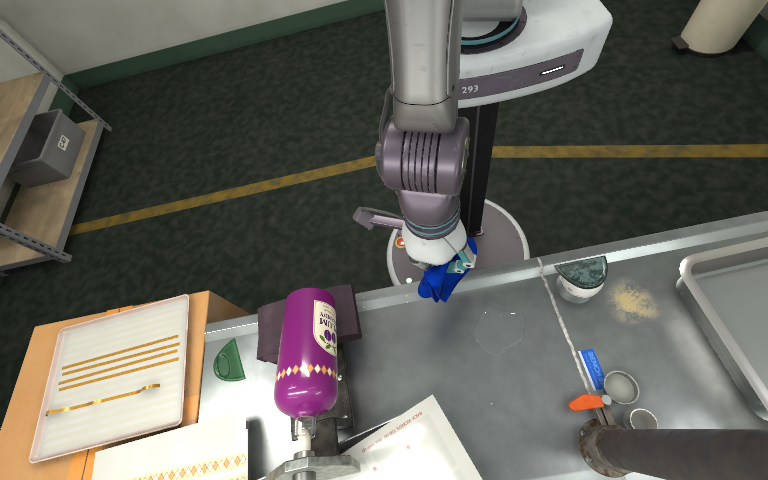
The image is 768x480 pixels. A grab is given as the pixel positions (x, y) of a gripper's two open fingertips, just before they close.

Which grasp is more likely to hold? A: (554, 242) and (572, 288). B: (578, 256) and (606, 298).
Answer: B

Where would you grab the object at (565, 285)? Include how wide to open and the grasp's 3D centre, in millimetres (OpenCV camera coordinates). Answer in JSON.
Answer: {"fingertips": [[574, 259], [589, 304]], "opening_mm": 83, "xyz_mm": [338, 70, 611]}

